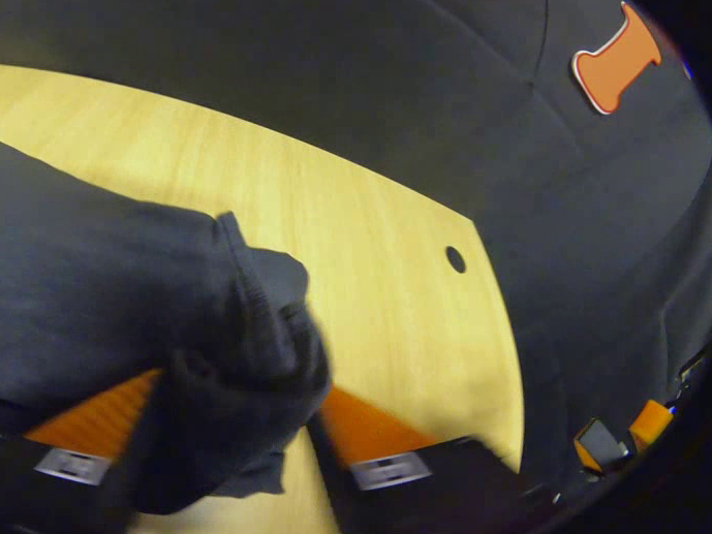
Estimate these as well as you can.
Where along the depth axis is the surface at (x=447, y=41), counting from the camera? Tell me briefly.
Roughly 31.9 centimeters.
Where along the depth axis is the surface at (x=344, y=14), counting from the camera? Tell me briefly.
Roughly 28.0 centimeters.
Where along the depth axis is the surface at (x=494, y=168), counting from the camera? Tell me briefly.
Roughly 53.1 centimeters.
Where along the depth axis is the surface at (x=366, y=138), counting from the camera? Tell me briefly.
Roughly 46.6 centimeters.
Where along the depth axis is the surface at (x=437, y=185), counting from the camera? Tell me briefly.
Roughly 56.6 centimeters.
